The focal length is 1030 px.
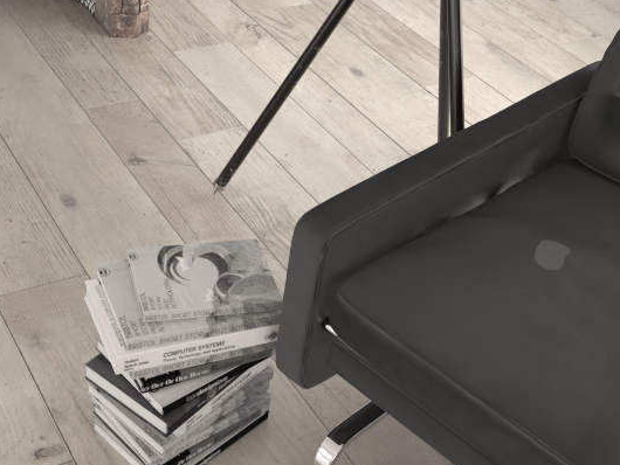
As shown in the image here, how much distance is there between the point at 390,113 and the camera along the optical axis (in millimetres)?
3084

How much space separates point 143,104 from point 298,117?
452 mm

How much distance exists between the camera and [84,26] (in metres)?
3.27

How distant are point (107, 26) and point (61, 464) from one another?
5.71 ft

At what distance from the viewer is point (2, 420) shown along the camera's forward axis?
6.39ft

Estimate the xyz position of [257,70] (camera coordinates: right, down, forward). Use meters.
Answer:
(-0.16, -0.50, 3.19)

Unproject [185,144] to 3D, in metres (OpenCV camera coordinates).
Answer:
(-0.34, -0.24, 2.80)

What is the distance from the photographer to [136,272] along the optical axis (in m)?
1.79

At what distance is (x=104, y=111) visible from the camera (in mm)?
2869

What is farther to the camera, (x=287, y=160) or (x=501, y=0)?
(x=501, y=0)

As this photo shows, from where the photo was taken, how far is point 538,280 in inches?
65.6

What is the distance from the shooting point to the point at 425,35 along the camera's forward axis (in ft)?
11.6

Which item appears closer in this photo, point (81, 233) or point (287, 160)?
point (81, 233)

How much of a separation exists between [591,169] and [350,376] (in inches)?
28.3

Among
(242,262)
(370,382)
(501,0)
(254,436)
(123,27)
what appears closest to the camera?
(370,382)

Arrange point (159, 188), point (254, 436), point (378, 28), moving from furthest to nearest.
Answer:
point (378, 28) > point (159, 188) > point (254, 436)

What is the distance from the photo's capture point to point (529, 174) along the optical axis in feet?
6.74

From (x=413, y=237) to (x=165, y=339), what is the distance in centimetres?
46

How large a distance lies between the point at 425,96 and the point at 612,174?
126 cm

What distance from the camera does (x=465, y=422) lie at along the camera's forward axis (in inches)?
58.8

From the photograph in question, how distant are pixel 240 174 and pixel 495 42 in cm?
129

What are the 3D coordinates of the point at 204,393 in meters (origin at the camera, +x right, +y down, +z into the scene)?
(-0.18, 0.28, 1.82)

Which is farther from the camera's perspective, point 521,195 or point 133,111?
point 133,111
